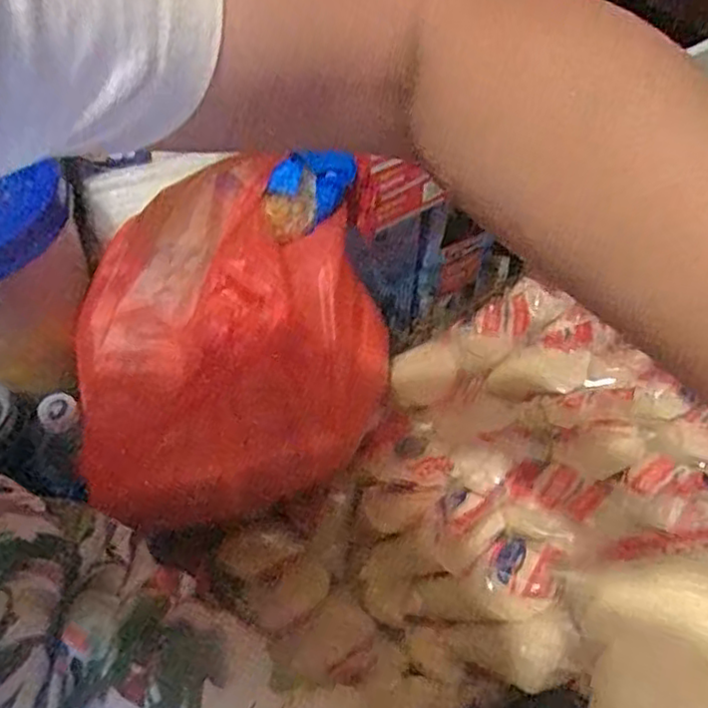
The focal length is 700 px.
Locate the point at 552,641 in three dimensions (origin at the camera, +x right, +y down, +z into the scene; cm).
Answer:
(14.4, 20.9, 50.9)

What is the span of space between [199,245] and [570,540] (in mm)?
386

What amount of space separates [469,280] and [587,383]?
261 millimetres

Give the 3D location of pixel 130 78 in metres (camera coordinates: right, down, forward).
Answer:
(-0.059, -0.073, 0.186)

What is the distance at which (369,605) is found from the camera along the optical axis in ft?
1.972

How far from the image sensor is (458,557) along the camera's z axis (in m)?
0.566

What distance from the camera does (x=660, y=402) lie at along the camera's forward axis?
24.60 inches

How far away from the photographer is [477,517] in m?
0.571

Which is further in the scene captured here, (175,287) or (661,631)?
(175,287)

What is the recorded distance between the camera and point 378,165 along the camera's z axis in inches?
23.82

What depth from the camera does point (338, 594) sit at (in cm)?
61.4

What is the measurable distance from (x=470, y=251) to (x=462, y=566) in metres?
0.399

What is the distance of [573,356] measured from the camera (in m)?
0.687

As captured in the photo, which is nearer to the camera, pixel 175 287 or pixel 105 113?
pixel 105 113

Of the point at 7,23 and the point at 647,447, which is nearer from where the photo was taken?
the point at 7,23

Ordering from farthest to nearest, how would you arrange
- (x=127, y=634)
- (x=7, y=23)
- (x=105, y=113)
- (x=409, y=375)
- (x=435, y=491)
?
1. (x=409, y=375)
2. (x=435, y=491)
3. (x=127, y=634)
4. (x=105, y=113)
5. (x=7, y=23)

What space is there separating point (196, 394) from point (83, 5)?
1.334 feet

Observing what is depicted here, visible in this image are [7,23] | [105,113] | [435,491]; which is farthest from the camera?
[435,491]

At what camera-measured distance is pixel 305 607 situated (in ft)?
2.035

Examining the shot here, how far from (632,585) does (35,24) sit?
0.706 feet

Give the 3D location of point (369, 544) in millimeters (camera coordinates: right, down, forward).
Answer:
(13, 166, 609)

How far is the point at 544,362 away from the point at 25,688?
0.519 meters

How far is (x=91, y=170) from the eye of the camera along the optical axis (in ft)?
2.454
